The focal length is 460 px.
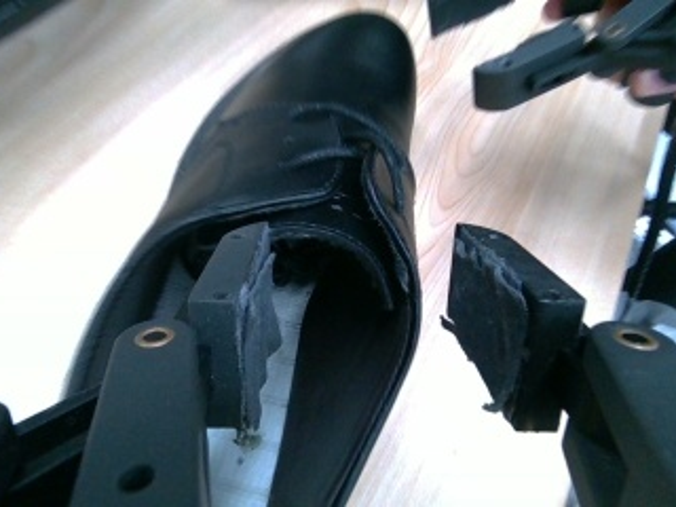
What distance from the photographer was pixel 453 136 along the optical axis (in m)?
0.300

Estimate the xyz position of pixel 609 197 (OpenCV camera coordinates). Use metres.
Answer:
(0.192, -0.040, 0.333)

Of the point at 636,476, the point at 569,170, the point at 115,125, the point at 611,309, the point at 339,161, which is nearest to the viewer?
the point at 636,476

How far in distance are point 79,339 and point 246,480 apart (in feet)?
0.289

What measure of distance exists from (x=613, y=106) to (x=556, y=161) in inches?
4.03

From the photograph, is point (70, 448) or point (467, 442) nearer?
point (70, 448)

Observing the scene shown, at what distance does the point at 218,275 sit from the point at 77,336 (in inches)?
5.27

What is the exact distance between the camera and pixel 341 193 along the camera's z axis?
0.399 feet

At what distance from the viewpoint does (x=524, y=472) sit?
228 mm

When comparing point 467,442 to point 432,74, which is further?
point 432,74

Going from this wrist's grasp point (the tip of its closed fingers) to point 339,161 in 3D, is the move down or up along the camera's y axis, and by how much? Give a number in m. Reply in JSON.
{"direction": "up", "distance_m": 0.028}

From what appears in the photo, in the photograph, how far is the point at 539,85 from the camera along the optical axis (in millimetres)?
172

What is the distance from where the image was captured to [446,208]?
0.275 metres

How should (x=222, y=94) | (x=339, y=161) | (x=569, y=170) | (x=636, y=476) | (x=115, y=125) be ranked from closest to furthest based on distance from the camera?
1. (x=636, y=476)
2. (x=339, y=161)
3. (x=115, y=125)
4. (x=222, y=94)
5. (x=569, y=170)

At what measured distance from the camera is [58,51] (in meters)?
0.224

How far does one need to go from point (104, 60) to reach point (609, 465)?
0.866ft

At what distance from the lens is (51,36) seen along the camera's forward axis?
0.226 metres

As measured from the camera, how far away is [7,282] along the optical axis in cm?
17.8

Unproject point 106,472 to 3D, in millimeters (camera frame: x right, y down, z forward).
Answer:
(-25, 24, 48)

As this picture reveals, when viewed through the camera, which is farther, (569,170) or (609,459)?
(569,170)

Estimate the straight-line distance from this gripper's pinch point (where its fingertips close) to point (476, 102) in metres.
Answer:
0.102

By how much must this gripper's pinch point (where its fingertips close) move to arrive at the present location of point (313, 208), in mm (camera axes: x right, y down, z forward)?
(-11, -14, 5)

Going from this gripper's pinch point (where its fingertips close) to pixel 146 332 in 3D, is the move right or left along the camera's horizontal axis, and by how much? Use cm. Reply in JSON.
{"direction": "left", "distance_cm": 3.5}

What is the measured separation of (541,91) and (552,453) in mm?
177

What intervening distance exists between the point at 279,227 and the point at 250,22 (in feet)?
0.714

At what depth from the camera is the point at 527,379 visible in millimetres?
78

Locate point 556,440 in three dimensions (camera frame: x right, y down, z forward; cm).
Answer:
(11.3, 9.7, 24.1)
